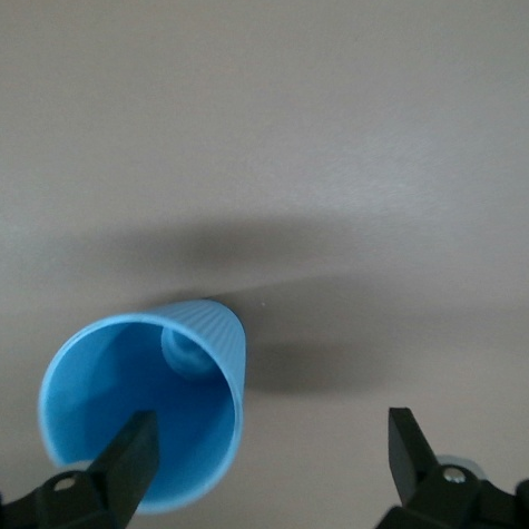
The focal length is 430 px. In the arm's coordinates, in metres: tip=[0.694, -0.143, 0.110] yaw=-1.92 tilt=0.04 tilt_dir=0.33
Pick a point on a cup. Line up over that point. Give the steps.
Cup: at (170, 361)
Spot straight below the gripper: (287, 341)
Error right in the picture ≈ -0.075 m
Error up in the picture ≈ -0.011 m
Picture right, in the arm's axes = (cos(yaw), sin(yaw)) = (cos(-1.92), sin(-1.92)) = (-0.342, -0.940)
Picture up, in the arm's axes = (-sin(yaw), cos(yaw)) = (0.940, -0.342)
Move = error right × picture right + error up × picture up = -0.075 × (-0.342, -0.940) + (-0.011) × (0.940, -0.342) = (0.015, 0.074) m
Goal = tip + move = (0.694, -0.143) + (0.015, 0.074) = (0.709, -0.069) m
Length of the move = √(0.015² + 0.074²) = 0.076 m
Already lined up (within 0.02 m)? 0.076 ≥ 0.02, so no
